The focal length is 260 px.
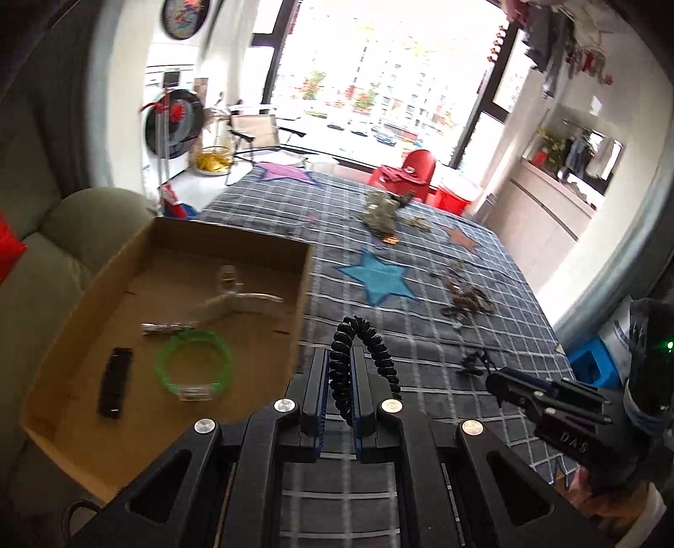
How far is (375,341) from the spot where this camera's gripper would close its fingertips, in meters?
0.023

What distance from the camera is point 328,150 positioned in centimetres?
207.9

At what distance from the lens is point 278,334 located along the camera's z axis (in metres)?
0.277

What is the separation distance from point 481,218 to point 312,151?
161.5 centimetres

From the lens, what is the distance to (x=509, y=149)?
1.661m

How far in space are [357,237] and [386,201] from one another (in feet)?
0.329

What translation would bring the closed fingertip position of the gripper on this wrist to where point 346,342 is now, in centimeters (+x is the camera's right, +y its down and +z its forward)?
(0.3, -0.6, 0.4)

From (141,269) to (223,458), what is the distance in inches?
13.03

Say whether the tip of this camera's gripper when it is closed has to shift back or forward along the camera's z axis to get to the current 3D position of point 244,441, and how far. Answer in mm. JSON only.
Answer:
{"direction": "back", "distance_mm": 71}

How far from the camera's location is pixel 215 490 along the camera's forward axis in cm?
5.0

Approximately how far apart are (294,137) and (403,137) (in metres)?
0.952

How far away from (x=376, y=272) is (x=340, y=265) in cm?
5.9

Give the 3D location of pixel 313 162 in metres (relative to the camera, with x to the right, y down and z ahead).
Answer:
(-0.203, -0.950, 1.807)

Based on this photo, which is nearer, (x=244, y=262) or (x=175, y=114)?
(x=244, y=262)

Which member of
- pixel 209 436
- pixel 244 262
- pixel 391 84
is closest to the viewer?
pixel 209 436

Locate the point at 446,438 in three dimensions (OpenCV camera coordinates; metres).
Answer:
(0.032, 0.044, 0.063)

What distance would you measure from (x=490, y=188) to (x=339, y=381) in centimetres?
243.3

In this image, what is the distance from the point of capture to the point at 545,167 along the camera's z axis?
5.047ft

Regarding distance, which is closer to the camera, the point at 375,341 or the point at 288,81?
the point at 375,341

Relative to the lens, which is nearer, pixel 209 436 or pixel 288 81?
pixel 209 436

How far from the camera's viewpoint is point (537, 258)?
143.8 cm

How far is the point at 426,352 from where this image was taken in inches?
12.38

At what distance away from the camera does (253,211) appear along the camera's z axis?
443mm

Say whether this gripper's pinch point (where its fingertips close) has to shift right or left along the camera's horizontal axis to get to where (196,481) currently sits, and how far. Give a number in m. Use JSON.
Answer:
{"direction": "left", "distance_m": 0.035}

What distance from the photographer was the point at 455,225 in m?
0.670

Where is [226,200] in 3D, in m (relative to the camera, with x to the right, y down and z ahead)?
(-0.222, -0.171, 0.454)

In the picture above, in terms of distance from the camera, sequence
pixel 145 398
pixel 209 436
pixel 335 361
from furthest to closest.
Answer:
pixel 145 398
pixel 335 361
pixel 209 436
